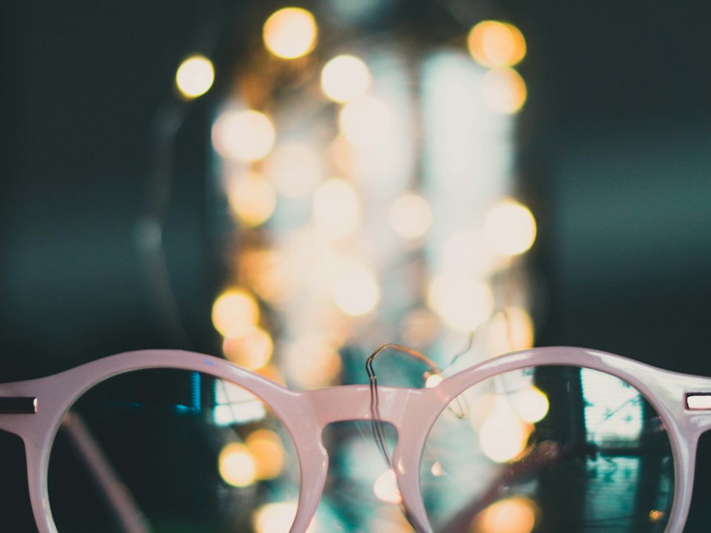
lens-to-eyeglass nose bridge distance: 270 mm
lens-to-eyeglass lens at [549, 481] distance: 265 mm
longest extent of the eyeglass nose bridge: 22 mm
